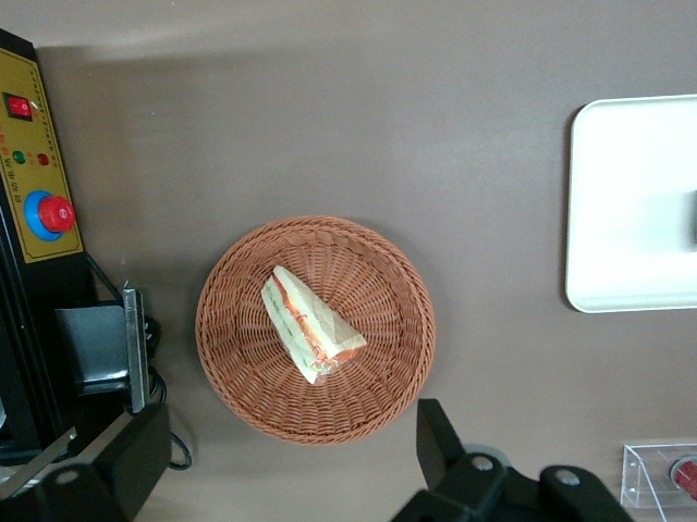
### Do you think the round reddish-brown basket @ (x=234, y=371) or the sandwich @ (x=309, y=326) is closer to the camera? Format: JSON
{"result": "sandwich"}

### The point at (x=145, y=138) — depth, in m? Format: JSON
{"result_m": 0.533}

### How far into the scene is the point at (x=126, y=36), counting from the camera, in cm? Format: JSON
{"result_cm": 51.3}

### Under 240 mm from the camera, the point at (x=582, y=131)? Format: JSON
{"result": false}

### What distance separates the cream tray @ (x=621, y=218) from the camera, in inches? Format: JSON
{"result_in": 21.1}

